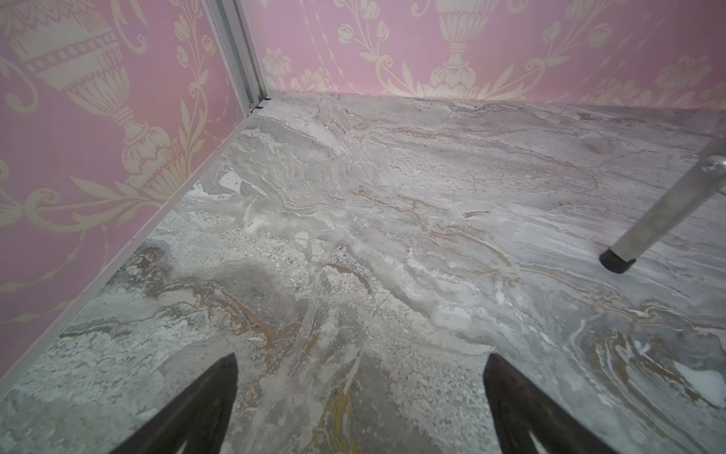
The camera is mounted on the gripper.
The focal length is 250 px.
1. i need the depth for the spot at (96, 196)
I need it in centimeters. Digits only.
24.2
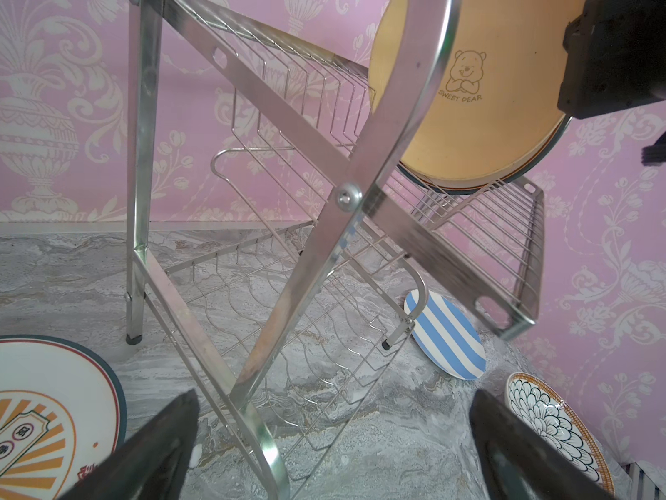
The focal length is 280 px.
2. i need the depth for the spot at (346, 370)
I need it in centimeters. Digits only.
44.1
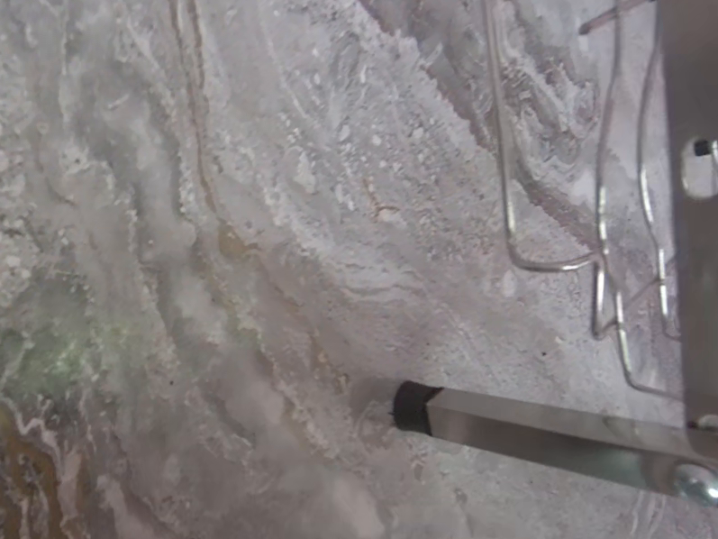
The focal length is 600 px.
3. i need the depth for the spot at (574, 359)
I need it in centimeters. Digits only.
33.0
